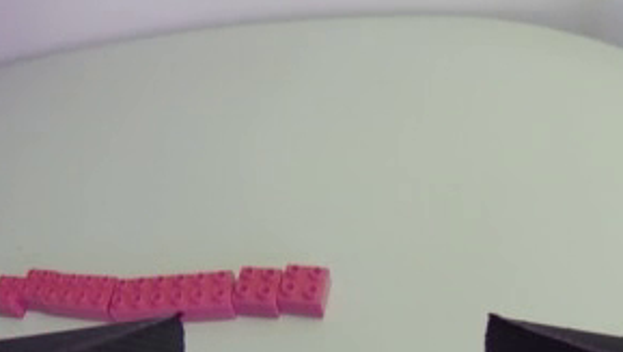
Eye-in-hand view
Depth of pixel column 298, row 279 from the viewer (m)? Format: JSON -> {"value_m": 0.337}
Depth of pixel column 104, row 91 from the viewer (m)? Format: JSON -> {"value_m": 0.640}
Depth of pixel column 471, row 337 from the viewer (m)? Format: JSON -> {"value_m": 0.306}
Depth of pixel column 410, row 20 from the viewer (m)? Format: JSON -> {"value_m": 0.707}
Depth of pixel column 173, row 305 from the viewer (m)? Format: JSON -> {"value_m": 0.330}
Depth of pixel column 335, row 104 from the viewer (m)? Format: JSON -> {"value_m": 0.539}
